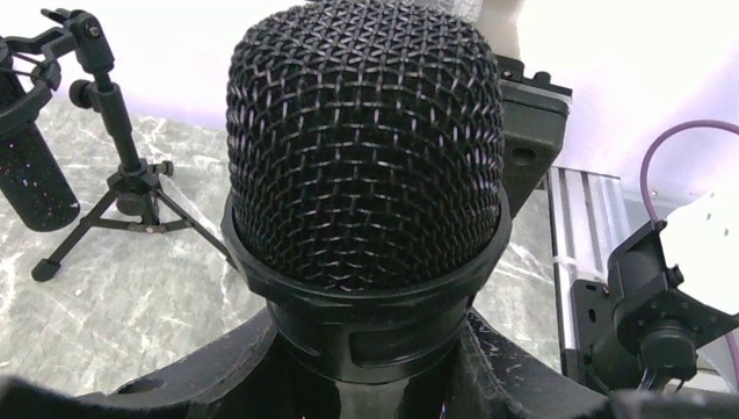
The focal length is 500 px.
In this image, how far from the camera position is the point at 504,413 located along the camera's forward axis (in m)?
0.065

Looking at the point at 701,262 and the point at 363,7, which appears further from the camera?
the point at 701,262

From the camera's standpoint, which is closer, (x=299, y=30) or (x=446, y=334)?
(x=299, y=30)

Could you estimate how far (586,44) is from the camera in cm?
52.9

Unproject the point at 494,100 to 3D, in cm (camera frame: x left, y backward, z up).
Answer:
(-2.0, -8.0, 1.7)

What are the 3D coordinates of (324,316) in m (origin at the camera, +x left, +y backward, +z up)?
(0.007, -0.081, -0.017)

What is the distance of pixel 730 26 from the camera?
1.599ft

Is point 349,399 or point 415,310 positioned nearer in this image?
point 415,310

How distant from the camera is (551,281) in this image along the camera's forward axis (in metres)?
0.502

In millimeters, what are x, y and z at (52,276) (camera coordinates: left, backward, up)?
(281, -457, -60)

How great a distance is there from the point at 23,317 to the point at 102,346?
2.99 inches

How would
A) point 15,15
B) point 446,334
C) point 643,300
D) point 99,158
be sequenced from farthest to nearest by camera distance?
point 15,15 → point 99,158 → point 643,300 → point 446,334

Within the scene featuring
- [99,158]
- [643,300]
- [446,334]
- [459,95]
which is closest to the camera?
[459,95]

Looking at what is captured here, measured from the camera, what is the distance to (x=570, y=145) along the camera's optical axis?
614 millimetres

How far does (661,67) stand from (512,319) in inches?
12.66

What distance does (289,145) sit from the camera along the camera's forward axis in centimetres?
7.2

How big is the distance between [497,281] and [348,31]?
0.453m

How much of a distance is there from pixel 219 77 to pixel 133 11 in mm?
114

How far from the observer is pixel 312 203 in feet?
0.246

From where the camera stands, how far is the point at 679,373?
0.329m

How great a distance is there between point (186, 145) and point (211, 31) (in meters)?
0.135

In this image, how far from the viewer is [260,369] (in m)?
0.093

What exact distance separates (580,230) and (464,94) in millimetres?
533
